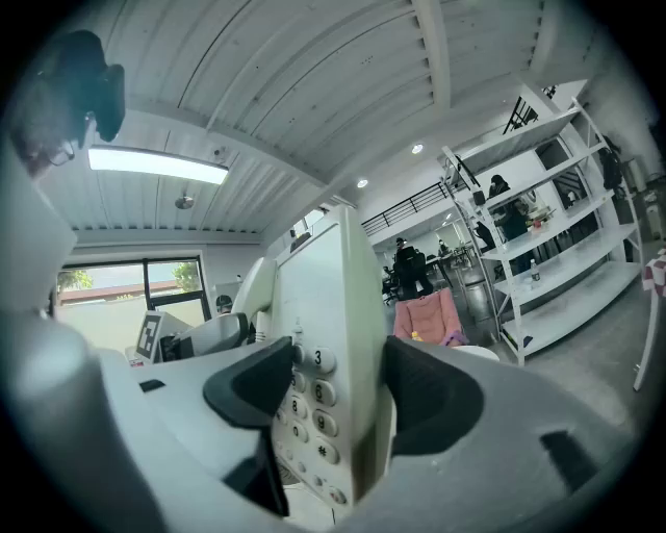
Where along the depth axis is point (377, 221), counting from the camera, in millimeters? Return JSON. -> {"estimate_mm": 7389}
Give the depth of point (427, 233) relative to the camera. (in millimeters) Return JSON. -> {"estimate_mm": 6385}
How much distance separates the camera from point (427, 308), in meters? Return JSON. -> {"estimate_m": 1.476}
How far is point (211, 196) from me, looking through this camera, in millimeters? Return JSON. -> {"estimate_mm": 1643}
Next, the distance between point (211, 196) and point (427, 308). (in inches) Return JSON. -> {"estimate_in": 114.4}
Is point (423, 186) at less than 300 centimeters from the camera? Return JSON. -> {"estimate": false}
